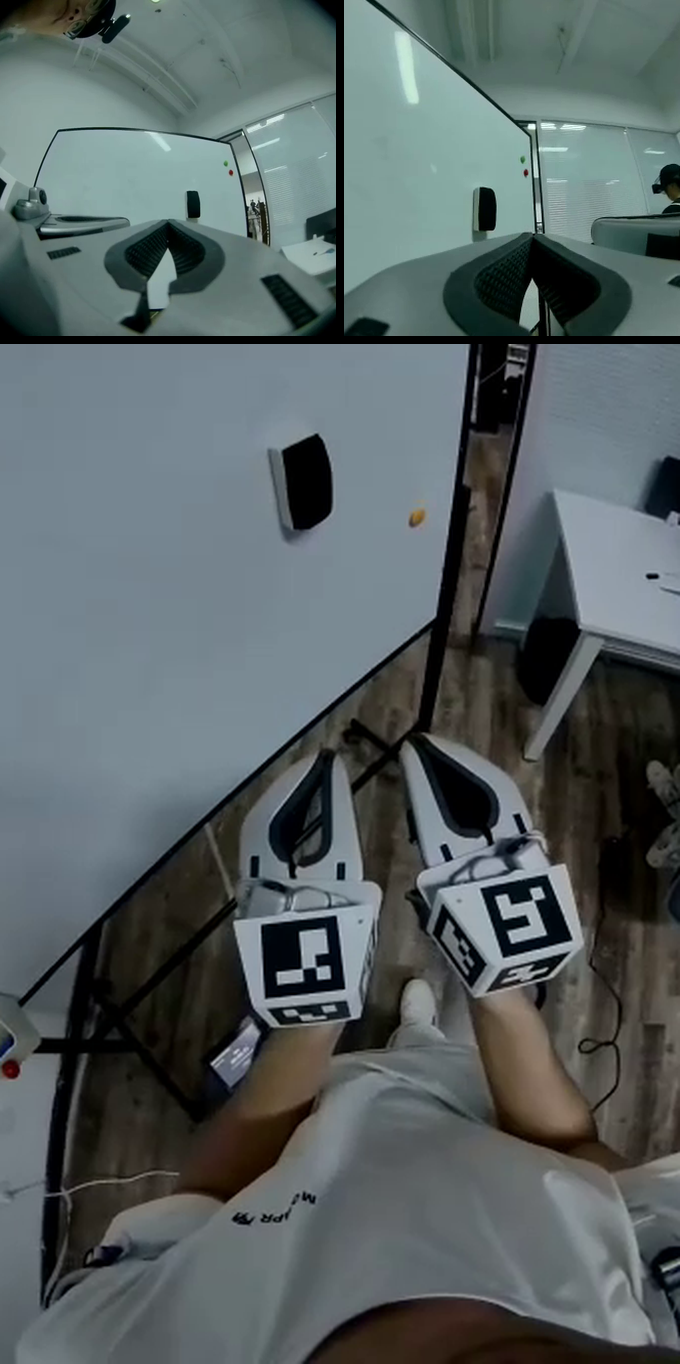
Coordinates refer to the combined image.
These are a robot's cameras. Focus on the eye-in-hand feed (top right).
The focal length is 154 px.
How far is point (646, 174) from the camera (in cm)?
175.9
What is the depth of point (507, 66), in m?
2.073
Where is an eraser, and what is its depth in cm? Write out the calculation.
Pixel: (484, 209)
Opposite edges: (484, 187), (484, 231)
Apparent span = 231 - 187 = 44 px
True span ≈ 11.1 cm
Distance = focal length × true span / apparent span = 154 × 11.1 / 44 = 38.8 cm
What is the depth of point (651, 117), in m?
2.142
